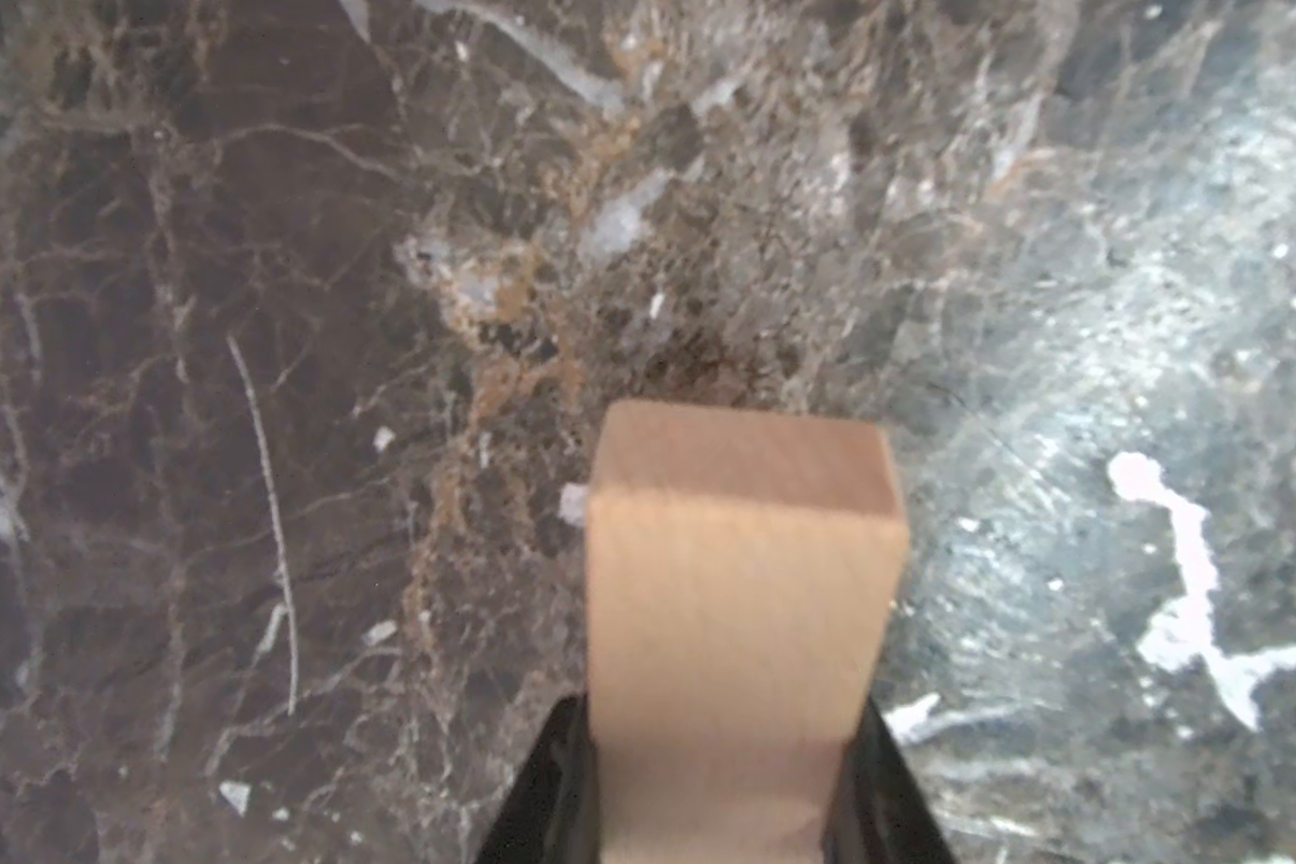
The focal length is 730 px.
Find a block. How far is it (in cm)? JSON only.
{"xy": [748, 525], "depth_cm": 6.9}
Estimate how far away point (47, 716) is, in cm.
13.2
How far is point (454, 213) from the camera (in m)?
0.097
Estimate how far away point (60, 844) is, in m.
0.142
